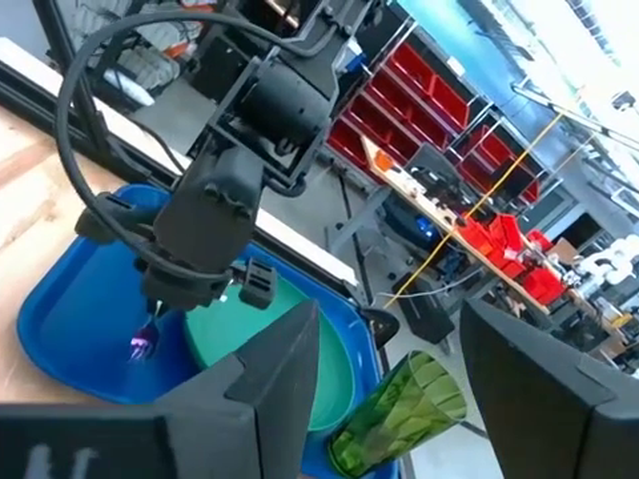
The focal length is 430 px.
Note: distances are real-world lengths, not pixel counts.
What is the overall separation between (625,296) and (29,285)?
13.747 feet

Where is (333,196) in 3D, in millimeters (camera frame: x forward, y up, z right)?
(3898, 389, 131)

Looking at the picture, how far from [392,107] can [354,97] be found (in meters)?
0.355

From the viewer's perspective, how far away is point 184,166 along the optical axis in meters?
0.747

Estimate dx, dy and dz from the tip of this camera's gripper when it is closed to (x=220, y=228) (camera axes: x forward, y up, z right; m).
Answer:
(0.183, 0.027, -0.083)

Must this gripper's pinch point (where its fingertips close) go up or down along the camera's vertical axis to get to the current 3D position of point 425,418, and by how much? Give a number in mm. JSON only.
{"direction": "down", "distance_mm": 163}

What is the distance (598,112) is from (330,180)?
109.44 inches

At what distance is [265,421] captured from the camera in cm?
6.2

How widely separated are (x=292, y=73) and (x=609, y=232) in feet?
18.348

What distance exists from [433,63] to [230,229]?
4.025 m

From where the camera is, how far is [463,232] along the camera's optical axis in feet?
8.815

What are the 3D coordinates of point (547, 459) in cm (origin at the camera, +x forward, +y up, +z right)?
(6.6, -3.5, 3.6)

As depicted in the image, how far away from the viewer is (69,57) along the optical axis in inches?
20.99

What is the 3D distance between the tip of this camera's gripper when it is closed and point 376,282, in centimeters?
312.6

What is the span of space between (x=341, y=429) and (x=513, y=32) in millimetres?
4425

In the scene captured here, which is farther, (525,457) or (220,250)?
(220,250)

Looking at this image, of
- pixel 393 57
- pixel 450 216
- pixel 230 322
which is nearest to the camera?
pixel 230 322

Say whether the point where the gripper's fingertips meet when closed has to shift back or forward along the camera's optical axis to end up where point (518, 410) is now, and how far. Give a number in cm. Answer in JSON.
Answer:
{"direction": "back", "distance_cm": 3.4}

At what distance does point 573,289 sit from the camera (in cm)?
298.3

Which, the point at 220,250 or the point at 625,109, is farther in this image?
the point at 625,109

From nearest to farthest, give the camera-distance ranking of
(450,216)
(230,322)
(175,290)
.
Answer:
(175,290), (230,322), (450,216)

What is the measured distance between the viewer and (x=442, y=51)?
3.773m

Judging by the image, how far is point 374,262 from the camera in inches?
135.93

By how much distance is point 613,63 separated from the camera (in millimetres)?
3904

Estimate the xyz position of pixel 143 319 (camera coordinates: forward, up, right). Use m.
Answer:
(0.459, -0.084, -0.183)

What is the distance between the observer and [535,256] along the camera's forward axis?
9.665 feet

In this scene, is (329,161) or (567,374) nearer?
(567,374)
